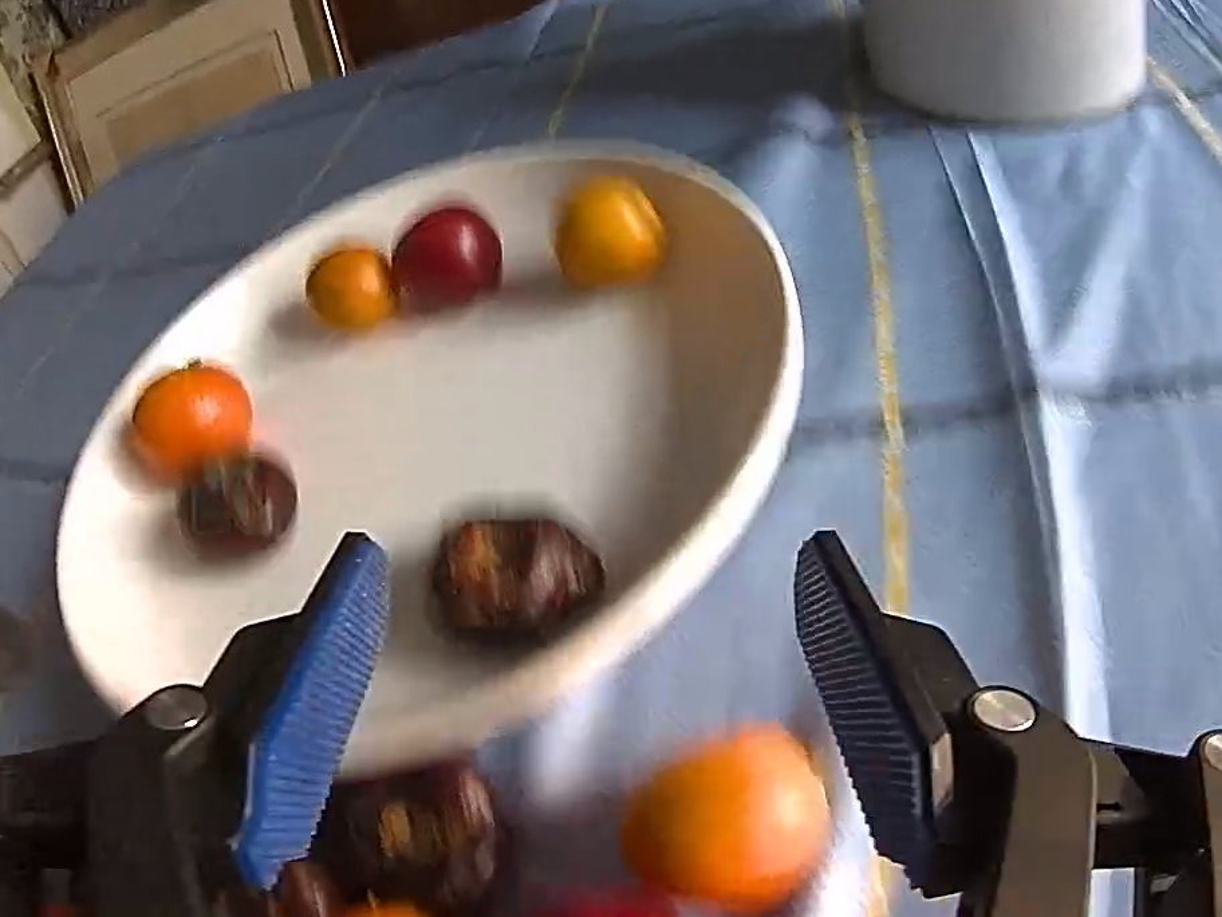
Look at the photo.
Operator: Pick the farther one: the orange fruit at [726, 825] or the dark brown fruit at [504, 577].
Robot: the dark brown fruit
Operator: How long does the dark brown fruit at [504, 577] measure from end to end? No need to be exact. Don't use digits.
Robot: four centimetres
